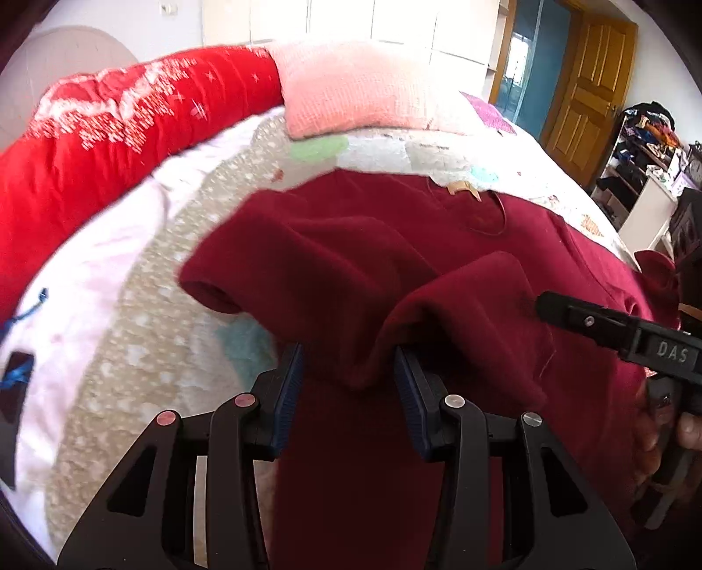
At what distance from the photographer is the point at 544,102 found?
1883mm

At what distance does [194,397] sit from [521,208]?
1.272 feet

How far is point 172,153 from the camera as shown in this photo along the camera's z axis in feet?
1.060

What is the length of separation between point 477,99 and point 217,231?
95.4 centimetres

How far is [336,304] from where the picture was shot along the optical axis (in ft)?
0.467

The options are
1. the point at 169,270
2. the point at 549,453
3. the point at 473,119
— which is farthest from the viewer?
the point at 473,119

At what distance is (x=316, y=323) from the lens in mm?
141

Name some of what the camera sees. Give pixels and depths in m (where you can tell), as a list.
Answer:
- red quilt (110, 145)
- pale patterned quilt (395, 154): 0.353 m
- tan label (461, 187): 0.289 m
- pink pillow (360, 92): 0.345 m
- wooden door (588, 88)
- dark red sweater (492, 246)

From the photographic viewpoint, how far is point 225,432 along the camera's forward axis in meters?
0.061

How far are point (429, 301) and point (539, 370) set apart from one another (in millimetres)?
118

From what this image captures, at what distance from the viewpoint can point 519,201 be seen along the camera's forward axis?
297mm

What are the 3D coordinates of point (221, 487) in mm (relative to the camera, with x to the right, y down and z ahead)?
(-28, 45, 44)

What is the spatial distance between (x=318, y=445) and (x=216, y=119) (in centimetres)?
49.2

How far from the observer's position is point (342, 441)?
0.413ft

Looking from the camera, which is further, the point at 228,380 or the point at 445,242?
the point at 445,242

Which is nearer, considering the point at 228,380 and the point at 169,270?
the point at 228,380

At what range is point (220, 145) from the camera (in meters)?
0.391

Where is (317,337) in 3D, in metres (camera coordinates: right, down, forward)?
(-0.016, 0.027, 0.141)
